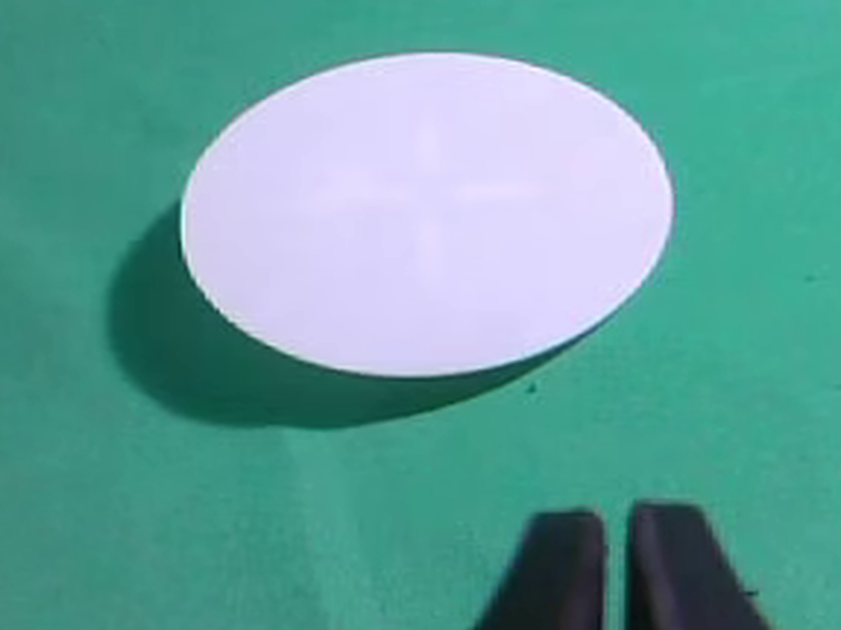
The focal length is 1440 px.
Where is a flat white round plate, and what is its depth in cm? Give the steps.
Pixel: (432, 209)
Endpoints: (183, 215), (672, 215)
Span in the image = 672 - 183 = 489 px
True span ≈ 11.9 cm
Distance = focal length × true span / span in the image = 1440 × 11.9 / 489 = 35.0 cm
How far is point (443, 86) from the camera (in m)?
0.387
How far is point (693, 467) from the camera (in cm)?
28.9
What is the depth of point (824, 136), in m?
0.366
